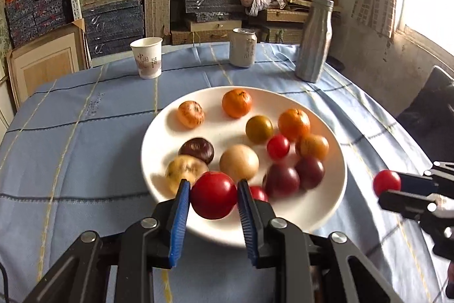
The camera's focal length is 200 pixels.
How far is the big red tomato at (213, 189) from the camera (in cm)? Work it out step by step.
Real size ~ 3.0 cm
Opposite edges: (213, 171), (213, 220)
Apparent size = 220 - 171 = 49 px
Depth = focal length * real size / apparent size = 200 * 3.0 / 49 = 12.2 cm
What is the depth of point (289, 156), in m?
0.256
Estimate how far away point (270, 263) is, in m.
0.064
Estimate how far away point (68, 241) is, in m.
0.162
